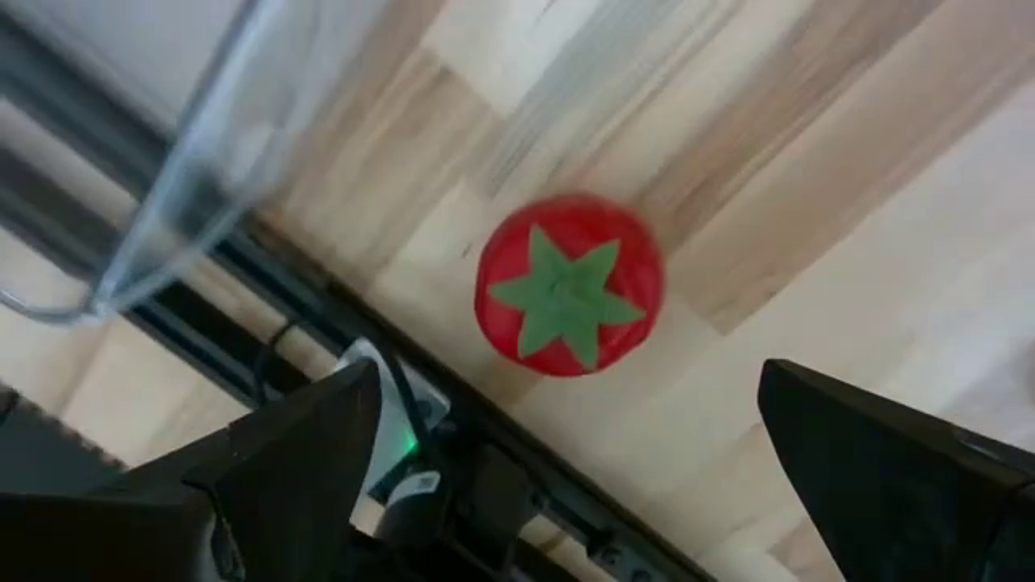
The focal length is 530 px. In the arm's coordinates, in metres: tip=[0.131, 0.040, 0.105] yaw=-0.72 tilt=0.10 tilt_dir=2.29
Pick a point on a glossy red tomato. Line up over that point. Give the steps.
Glossy red tomato: pixel (570, 286)
Where the gripper would land: (573, 295)
Error right in the image ≈ -0.001 m
Error up in the image ≈ 0.002 m
Image right, in the arm's axes = (cos(yaw), sin(yaw)) = (cos(-0.72), sin(-0.72)) = (0.752, -0.659)
Image up, in the arm's axes = (-sin(yaw), cos(yaw)) = (0.659, 0.752)
Move = error right * image right + error up * image up = -0.001 * (0.752, -0.659) + 0.002 * (0.659, 0.752) = (0.001, 0.002) m
Goal = tip + move = (0.131, 0.040) + (0.001, 0.002) = (0.132, 0.042) m
Length of the move = sqrt(0.001^2 + 0.002^2) = 0.002 m
Already lined up (within 0.02 m)? 0.002 < 0.02, so yes
